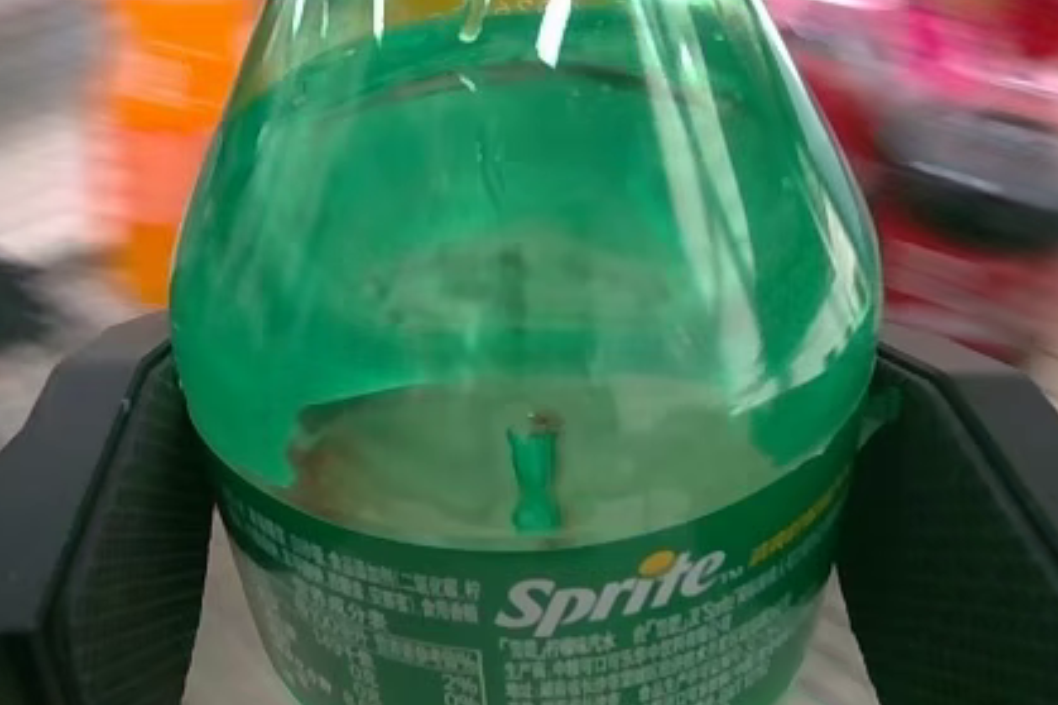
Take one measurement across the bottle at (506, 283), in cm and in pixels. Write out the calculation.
Physical size: about 5.0 cm
Edge pixels: (175, 283), (877, 283)
Apparent size = 877 - 175 = 702 px
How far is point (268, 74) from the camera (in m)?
0.072
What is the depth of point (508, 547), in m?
0.063
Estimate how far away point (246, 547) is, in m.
0.075
